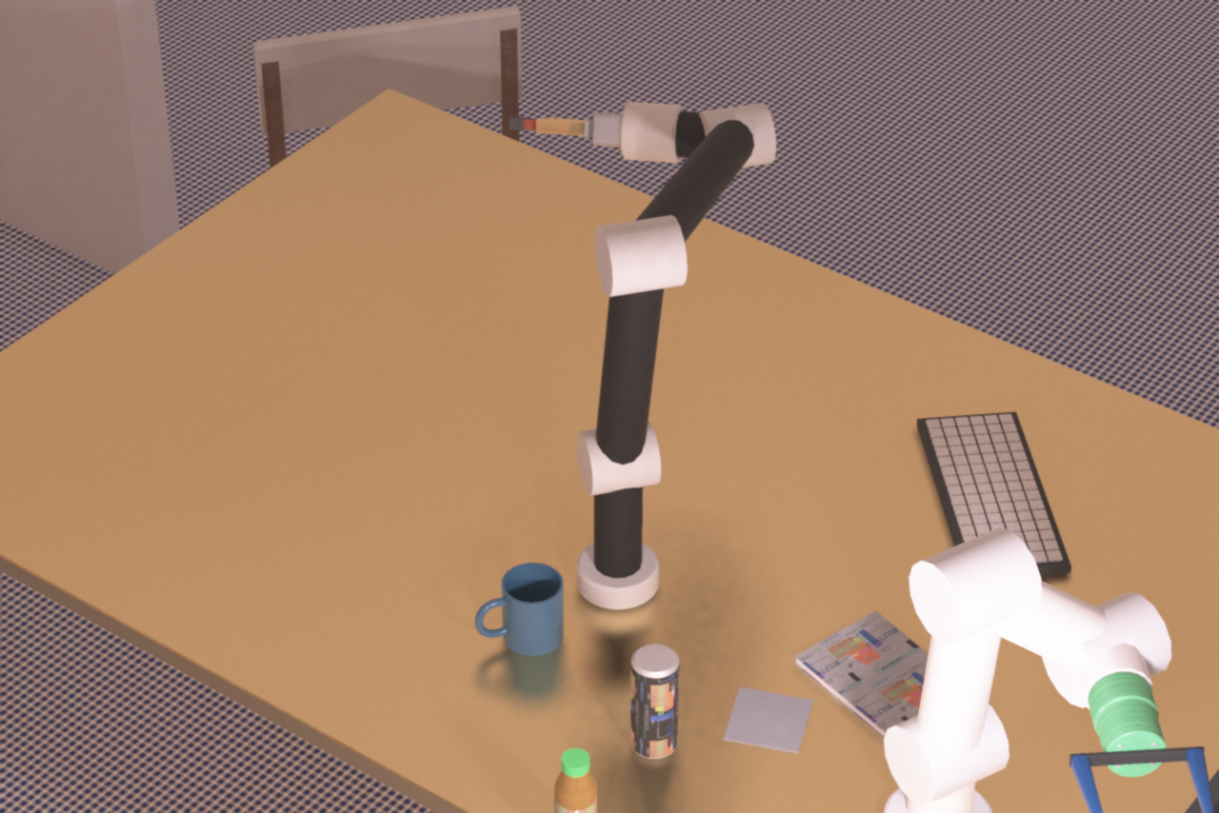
How far into the scene is the keyboard at (991, 484), counting from the camera? Answer in m. Format: JSON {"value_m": 3.60}
How far into the scene is the bottle at (575, 784), counting from the camera? Answer in m. Format: JSON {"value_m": 3.06}
How far into the scene is the tile at (769, 720), counting from the camera? Answer in m. Format: JSON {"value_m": 3.29}
How far into the scene is the point at (967, 315), counting from the camera? Answer in m. Format: JSON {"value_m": 5.33}
How far into the scene is the point at (1023, 491), counting from the camera? Answer in m. Format: JSON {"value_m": 3.59}
